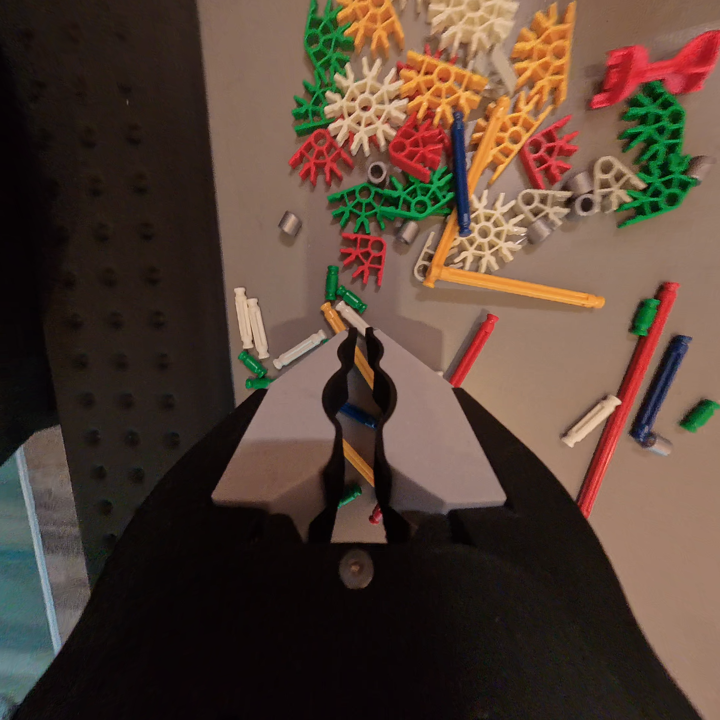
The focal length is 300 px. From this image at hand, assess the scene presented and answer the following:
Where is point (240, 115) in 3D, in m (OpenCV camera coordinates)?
(-0.061, -0.125, 0.155)

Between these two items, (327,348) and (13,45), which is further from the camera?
(13,45)

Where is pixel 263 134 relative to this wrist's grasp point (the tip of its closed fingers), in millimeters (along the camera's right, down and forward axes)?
(-50, -101, 3)

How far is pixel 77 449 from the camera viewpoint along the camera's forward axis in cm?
17.0

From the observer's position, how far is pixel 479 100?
0.469ft

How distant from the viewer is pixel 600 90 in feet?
0.453

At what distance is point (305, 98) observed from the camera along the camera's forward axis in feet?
0.494

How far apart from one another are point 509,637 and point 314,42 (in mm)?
222

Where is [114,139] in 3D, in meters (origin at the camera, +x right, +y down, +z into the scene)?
(-0.116, -0.104, 0.143)

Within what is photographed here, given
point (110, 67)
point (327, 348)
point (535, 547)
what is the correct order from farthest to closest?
point (110, 67) > point (327, 348) > point (535, 547)

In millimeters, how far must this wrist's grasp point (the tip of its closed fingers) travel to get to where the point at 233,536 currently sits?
110

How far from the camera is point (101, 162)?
14.5cm

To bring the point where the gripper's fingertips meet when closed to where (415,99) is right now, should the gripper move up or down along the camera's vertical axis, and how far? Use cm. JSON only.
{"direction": "up", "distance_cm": 10.2}

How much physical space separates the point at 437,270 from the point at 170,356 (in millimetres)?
141

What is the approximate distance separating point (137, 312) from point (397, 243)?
138 mm

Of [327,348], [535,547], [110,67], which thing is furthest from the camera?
[110,67]

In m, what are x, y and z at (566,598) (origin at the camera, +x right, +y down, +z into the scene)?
(0.034, 0.039, 0.049)

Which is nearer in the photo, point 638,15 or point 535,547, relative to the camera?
point 535,547

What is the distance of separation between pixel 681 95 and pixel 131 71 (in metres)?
0.249

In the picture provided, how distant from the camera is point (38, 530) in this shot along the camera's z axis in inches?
56.35

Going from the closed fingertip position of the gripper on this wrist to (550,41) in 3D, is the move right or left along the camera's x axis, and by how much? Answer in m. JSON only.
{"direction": "right", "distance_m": 0.084}

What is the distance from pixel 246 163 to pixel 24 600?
2444mm

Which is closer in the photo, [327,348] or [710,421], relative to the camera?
[327,348]

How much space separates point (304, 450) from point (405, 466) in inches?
0.97

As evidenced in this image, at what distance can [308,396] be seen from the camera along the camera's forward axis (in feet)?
0.299

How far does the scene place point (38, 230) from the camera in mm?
152

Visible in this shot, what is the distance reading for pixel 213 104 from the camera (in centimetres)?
15.5
